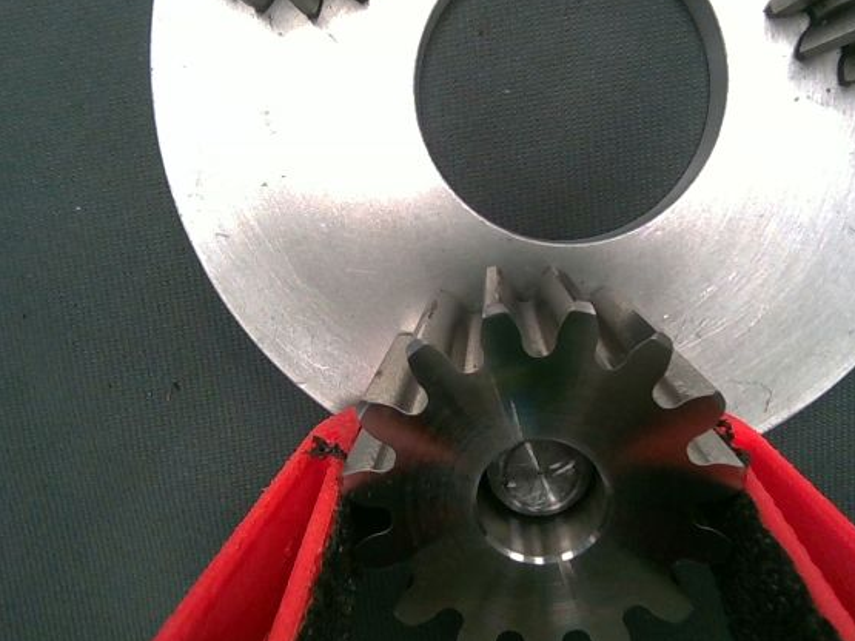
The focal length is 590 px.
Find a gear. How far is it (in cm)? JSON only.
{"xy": [539, 450], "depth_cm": 7.7}
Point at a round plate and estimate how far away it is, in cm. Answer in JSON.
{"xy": [780, 262], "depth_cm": 9.9}
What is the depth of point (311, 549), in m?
0.06
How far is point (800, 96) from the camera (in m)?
0.09
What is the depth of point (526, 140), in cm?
10.2
